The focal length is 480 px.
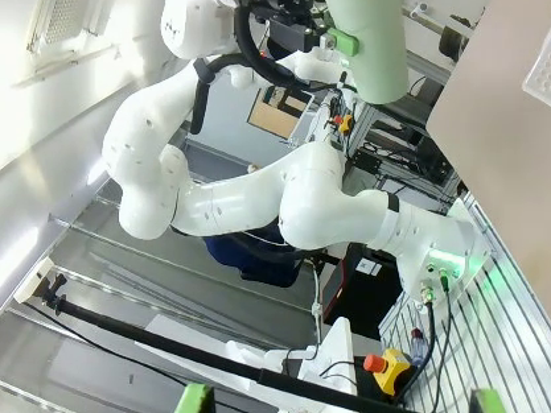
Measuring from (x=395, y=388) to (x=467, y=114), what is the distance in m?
0.630

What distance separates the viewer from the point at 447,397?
2.616 ft

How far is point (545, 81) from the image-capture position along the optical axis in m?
0.602

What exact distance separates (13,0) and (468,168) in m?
3.143

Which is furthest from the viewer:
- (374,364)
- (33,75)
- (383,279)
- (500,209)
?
(33,75)

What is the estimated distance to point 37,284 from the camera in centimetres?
55.6

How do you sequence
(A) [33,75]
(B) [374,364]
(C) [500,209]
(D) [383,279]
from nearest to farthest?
(C) [500,209] → (B) [374,364] → (D) [383,279] → (A) [33,75]

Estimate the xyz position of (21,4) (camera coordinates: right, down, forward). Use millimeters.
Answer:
(-1775, -1445, 2855)

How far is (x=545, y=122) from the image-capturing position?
2.134 feet

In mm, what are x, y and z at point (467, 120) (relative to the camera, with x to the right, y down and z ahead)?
(426, -200, 1015)

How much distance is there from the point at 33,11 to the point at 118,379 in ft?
9.307

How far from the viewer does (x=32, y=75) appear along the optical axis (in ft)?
10.662

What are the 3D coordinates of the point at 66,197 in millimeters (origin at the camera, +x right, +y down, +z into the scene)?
(-1993, -120, 4323)

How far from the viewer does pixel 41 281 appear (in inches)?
22.10

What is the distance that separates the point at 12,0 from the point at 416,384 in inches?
129.85

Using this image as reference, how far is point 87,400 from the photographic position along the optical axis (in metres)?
3.214

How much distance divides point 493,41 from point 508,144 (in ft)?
1.072

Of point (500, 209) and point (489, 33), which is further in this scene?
point (489, 33)

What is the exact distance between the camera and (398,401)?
95.1 cm

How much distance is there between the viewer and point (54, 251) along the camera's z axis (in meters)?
4.105

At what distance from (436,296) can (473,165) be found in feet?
0.950

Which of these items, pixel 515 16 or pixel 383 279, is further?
pixel 383 279

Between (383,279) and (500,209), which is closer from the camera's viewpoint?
(500,209)
